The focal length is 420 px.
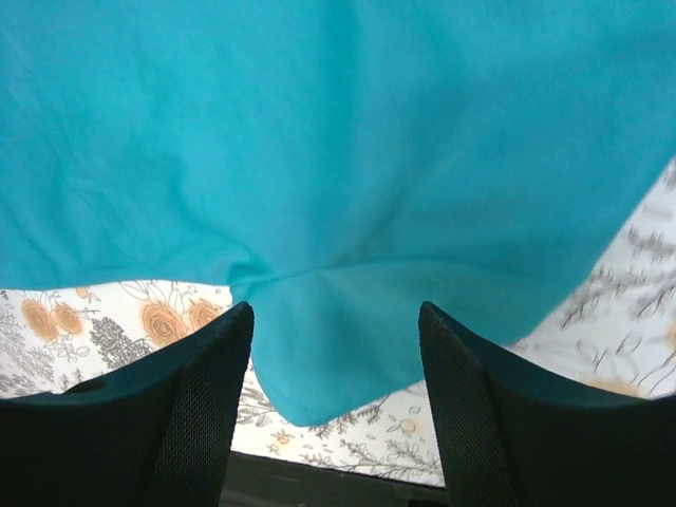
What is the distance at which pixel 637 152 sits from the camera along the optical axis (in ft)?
0.455

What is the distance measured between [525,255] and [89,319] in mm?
310

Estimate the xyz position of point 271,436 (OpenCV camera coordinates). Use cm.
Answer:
(-4.6, 12.4, 28.7)

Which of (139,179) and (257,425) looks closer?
(139,179)

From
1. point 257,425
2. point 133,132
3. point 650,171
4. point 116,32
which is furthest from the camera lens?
point 257,425

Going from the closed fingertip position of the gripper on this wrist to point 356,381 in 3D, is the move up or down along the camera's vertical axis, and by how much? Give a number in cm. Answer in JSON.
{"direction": "down", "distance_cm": 4.5}

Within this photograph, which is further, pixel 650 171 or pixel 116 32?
pixel 116 32

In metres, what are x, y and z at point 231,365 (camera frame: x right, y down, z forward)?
(-0.031, 0.032, 0.121)

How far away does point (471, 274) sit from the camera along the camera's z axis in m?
0.178

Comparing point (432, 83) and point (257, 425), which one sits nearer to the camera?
point (432, 83)

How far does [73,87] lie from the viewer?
0.226m

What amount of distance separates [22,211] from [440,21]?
301 mm

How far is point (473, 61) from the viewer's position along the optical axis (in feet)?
0.475

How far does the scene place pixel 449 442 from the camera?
0.110 metres

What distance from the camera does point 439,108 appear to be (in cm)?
15.6

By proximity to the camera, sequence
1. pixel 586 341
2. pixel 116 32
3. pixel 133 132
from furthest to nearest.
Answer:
1. pixel 133 132
2. pixel 116 32
3. pixel 586 341

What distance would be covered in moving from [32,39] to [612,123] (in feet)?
0.929

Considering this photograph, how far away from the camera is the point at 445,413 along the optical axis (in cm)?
11.5

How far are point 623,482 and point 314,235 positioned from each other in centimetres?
16.1

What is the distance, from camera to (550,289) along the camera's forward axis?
0.553ft

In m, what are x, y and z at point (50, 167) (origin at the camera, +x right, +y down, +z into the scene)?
(-0.182, -0.057, 0.259)

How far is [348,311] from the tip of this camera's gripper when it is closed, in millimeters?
55

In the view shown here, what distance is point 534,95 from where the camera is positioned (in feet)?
0.470

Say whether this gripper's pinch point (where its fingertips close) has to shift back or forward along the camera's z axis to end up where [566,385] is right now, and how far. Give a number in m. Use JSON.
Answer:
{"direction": "back", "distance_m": 0.072}

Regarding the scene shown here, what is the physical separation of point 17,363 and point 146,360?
413mm

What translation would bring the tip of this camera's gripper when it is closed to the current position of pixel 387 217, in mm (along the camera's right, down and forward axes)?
(23, -37, 33)

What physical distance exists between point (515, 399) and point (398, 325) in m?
0.129
